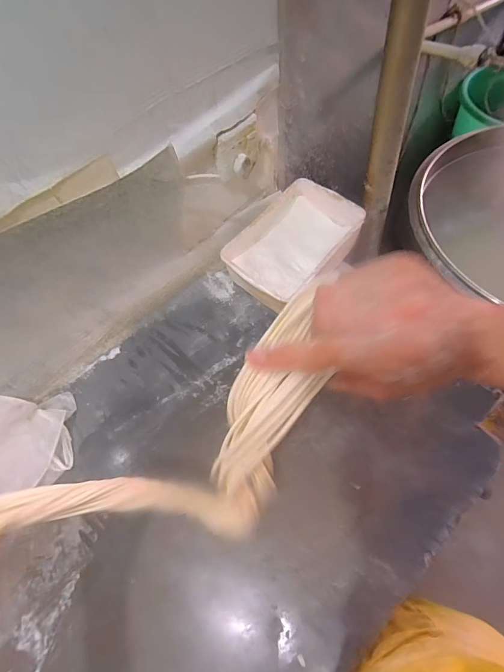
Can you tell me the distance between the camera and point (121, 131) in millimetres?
542

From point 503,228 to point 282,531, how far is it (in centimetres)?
92.7

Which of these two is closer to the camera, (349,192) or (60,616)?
(60,616)

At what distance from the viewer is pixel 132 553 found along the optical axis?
23.31 inches

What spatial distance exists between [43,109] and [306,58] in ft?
1.522

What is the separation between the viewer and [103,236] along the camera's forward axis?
0.562 metres

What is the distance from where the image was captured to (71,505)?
33.8 cm

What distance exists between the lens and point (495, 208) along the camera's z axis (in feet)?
3.194

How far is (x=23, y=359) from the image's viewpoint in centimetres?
64.7

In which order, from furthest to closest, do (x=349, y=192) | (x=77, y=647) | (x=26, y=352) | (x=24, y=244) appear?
(x=349, y=192) → (x=26, y=352) → (x=77, y=647) → (x=24, y=244)

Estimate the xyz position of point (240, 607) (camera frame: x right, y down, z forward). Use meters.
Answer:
(-0.016, 0.396, 0.550)

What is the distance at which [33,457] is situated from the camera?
64.2cm

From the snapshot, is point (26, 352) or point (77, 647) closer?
point (77, 647)

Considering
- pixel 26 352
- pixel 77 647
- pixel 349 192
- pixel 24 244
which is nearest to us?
pixel 24 244

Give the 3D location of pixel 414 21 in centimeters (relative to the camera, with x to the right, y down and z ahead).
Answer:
(24.8, -48.3, 57.9)

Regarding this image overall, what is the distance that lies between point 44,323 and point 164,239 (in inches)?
9.68

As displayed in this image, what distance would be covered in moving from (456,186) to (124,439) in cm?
104.7

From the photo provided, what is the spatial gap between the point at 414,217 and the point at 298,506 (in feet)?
2.167

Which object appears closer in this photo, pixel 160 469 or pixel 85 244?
pixel 85 244

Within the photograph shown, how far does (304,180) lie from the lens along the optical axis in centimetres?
83.4

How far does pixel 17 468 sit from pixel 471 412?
0.779 metres

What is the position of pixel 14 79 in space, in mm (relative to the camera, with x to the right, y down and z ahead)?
(-276, -298, 440)

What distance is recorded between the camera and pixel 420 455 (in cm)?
65.2
